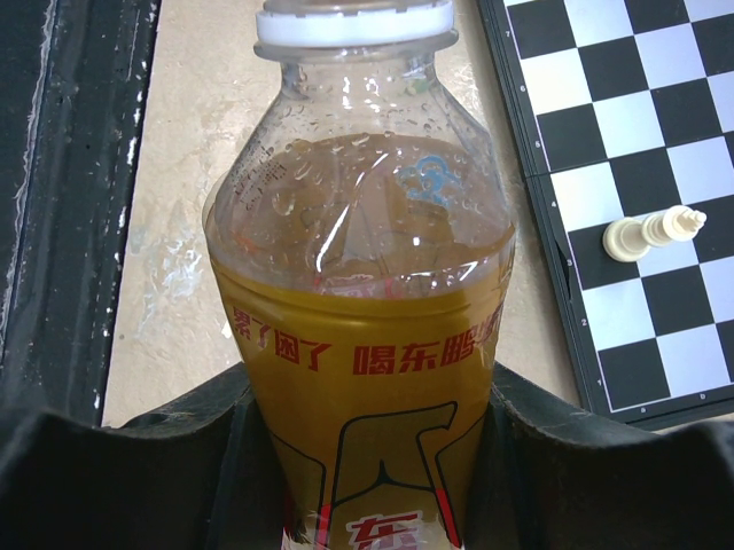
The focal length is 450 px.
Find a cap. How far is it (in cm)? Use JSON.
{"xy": [289, 23], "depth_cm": 6.0}
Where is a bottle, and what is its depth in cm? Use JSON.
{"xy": [360, 228], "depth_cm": 6.6}
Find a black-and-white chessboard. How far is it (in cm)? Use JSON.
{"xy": [617, 86], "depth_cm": 26.7}
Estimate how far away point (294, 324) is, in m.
0.068
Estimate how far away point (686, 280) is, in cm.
25.9
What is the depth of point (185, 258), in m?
0.282
